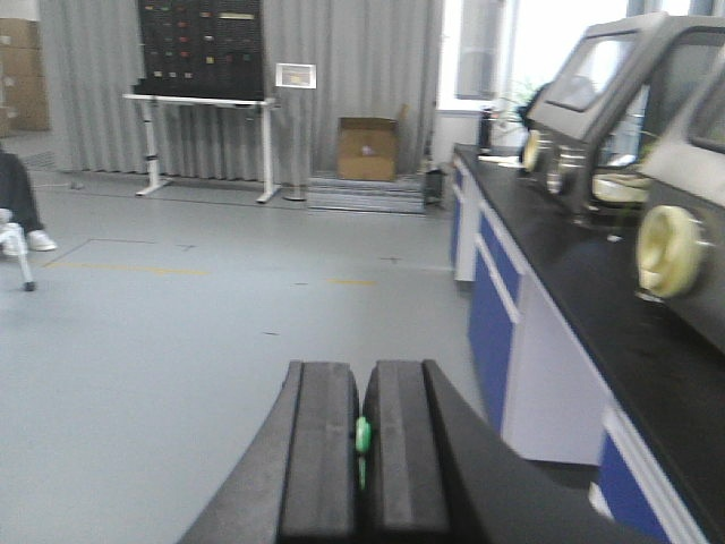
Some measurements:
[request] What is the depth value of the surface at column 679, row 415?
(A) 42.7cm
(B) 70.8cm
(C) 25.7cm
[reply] B
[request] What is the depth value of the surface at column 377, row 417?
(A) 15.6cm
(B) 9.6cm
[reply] B
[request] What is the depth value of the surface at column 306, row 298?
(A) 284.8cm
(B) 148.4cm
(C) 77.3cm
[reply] A
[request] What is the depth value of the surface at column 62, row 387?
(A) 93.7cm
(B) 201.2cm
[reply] B
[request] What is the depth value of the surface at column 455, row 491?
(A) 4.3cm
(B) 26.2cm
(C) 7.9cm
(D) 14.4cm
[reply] C
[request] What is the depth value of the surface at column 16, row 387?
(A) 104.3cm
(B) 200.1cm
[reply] B
